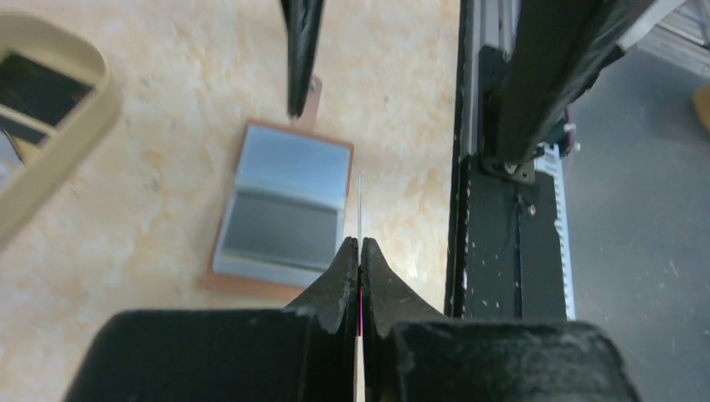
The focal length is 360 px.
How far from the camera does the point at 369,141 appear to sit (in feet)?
1.219

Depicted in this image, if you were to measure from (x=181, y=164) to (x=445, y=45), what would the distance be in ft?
1.156

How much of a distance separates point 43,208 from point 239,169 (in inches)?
5.50

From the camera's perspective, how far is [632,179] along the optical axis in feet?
1.562

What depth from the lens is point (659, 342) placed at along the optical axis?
0.384 metres

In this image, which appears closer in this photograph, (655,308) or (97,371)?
(97,371)

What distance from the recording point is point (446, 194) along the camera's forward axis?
0.377 m

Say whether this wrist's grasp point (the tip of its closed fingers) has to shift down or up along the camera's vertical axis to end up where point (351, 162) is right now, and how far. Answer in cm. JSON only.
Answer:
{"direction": "up", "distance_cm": 5.6}

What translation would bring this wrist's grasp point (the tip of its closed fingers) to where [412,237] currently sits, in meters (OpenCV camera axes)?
(0.049, 0.015, 0.197)

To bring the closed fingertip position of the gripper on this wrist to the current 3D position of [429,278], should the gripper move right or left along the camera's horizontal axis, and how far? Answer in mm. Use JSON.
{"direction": "right", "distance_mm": 64}

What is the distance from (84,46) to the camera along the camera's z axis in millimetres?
275

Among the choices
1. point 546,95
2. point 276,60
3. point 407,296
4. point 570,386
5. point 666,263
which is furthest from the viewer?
point 666,263

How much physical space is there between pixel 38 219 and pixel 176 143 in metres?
0.109

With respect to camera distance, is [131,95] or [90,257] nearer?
[90,257]

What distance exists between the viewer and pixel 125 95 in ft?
1.014

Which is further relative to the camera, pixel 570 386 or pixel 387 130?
pixel 387 130

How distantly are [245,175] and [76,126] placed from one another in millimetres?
120

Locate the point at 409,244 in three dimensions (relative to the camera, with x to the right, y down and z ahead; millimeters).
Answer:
(45, 40, 342)

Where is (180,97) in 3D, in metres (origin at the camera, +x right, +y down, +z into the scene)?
(-0.163, -0.094, 0.325)

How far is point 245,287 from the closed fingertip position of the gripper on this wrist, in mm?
166

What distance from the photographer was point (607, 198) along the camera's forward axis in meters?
0.447

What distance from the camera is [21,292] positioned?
0.777 feet

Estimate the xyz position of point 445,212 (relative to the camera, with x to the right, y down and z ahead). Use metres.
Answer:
(0.087, 0.011, 0.369)

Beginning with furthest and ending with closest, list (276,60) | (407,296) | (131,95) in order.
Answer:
(276,60) > (131,95) > (407,296)

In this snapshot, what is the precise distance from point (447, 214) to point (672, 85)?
53.8 cm

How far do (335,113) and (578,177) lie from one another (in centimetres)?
31.1

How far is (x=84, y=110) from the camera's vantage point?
0.827ft
